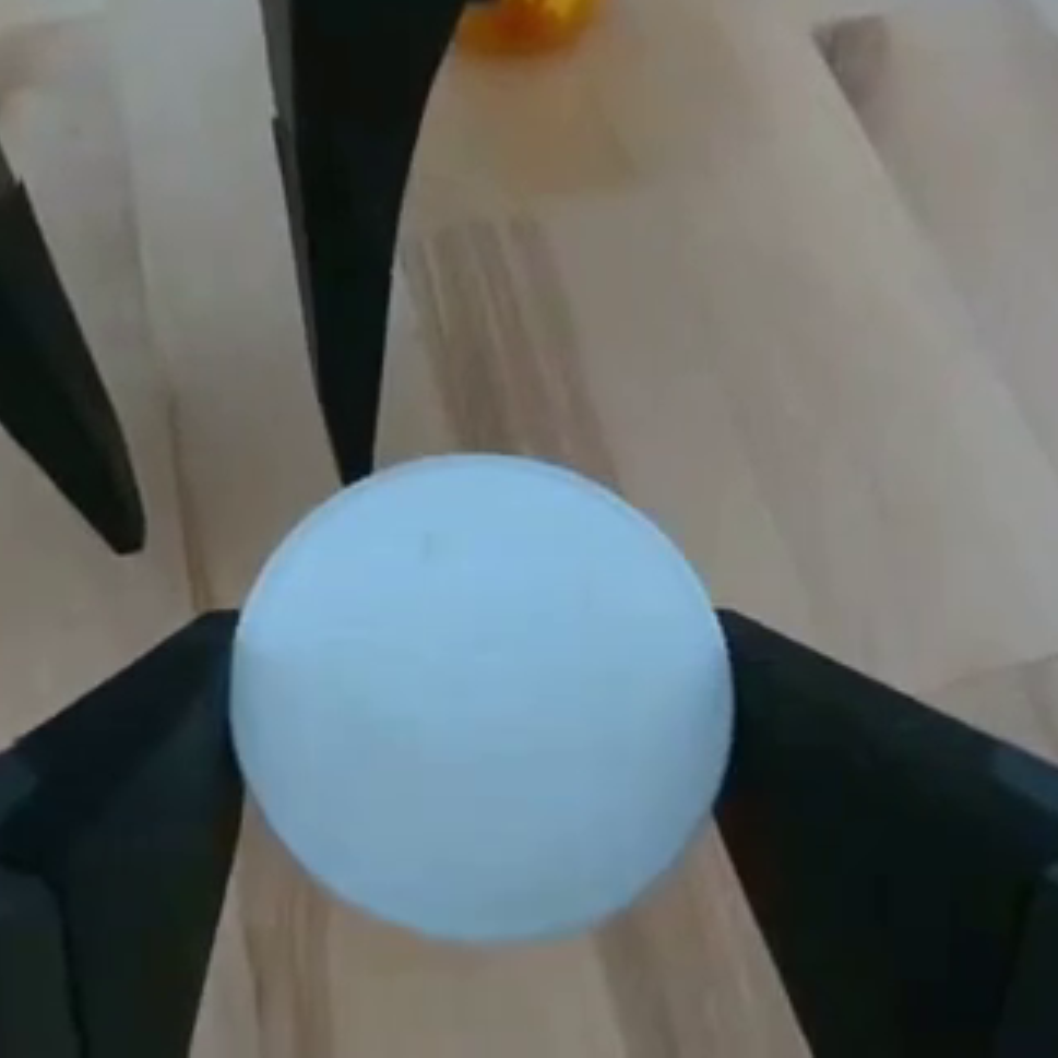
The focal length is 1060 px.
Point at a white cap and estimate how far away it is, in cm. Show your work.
Pixel: (483, 686)
Edges: (234, 699), (732, 699)
Size in pixels = 732 - 234 = 498 px
Physical size ≈ 4.3 cm
Distance from the camera = focal length · physical size / size in pixels = 1060 · 4.3 / 498 = 9.2 cm
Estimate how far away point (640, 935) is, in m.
0.142
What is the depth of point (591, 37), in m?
0.214
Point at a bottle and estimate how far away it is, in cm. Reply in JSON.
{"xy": [535, 21], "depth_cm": 20.9}
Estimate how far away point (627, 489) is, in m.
0.170
